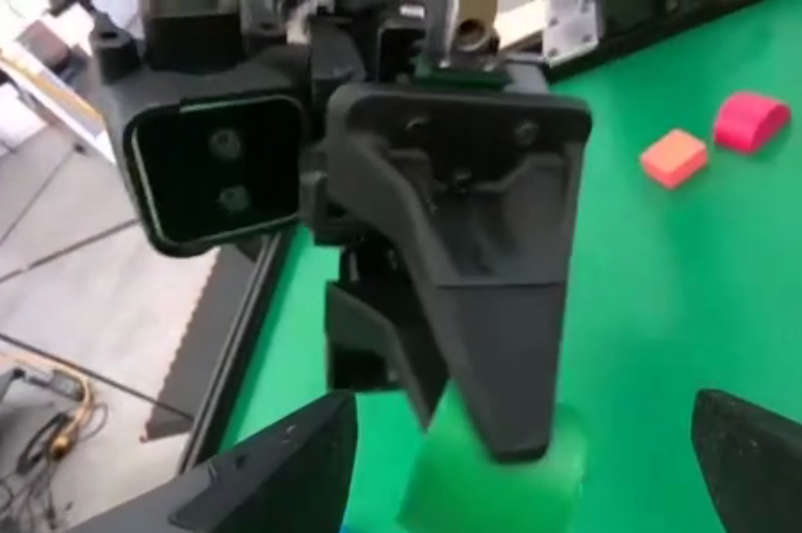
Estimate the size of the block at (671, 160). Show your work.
Physical span: about 3.7 cm
Edges: (651, 176), (698, 140)
Span in pixels = sqrt((698 - 651)^2 + (176 - 140)^2) = 59 px
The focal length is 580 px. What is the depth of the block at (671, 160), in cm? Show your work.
Distance from the camera = focal length * physical span / span in pixels = 580 * 3.7 / 59 = 36.4 cm
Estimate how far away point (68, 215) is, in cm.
407.0
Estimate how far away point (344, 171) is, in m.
0.131
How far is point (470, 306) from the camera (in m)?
0.115
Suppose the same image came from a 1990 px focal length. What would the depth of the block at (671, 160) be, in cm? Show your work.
Distance from the camera = focal length * physical span / span in pixels = 1990 * 3.7 / 59 = 124.8 cm
